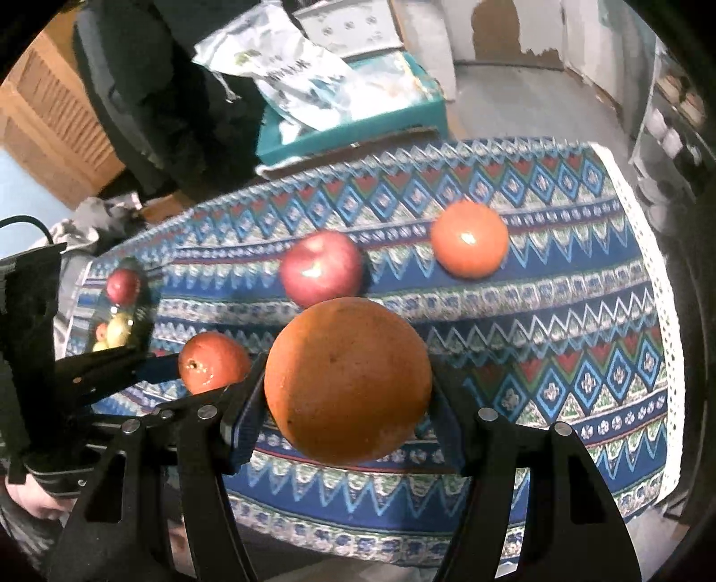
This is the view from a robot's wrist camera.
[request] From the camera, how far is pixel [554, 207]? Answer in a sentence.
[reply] Seen from the camera, pixel [554, 207] lies at a depth of 21.7 cm.
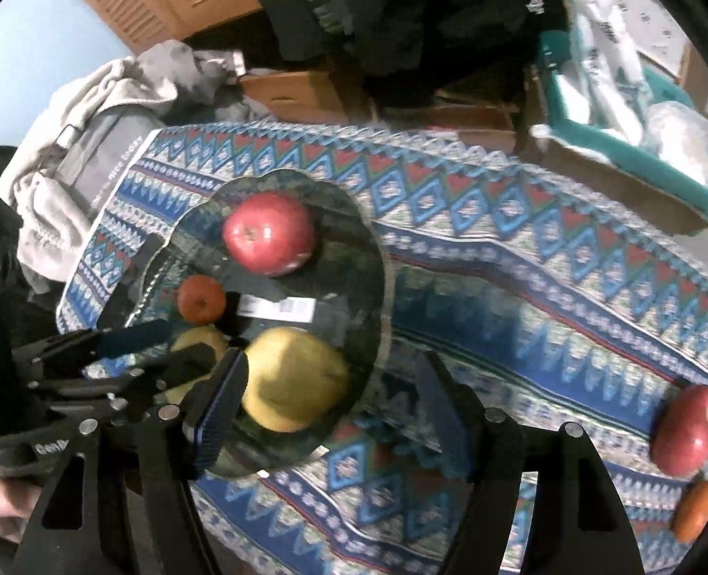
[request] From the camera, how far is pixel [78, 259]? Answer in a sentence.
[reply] Seen from the camera, pixel [78, 259] lies at a depth of 34.2 cm.
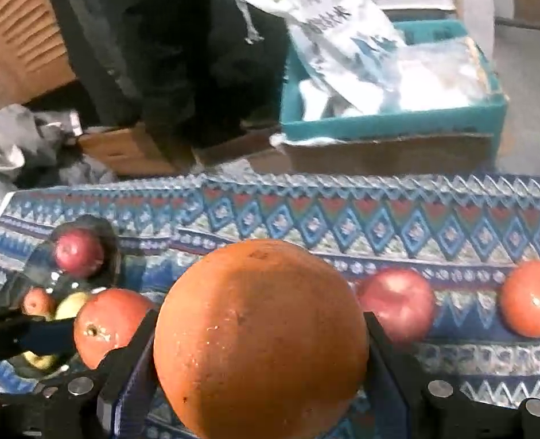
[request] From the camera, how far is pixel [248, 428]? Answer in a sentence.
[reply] Seen from the camera, pixel [248, 428] lies at a depth of 7.6 cm.
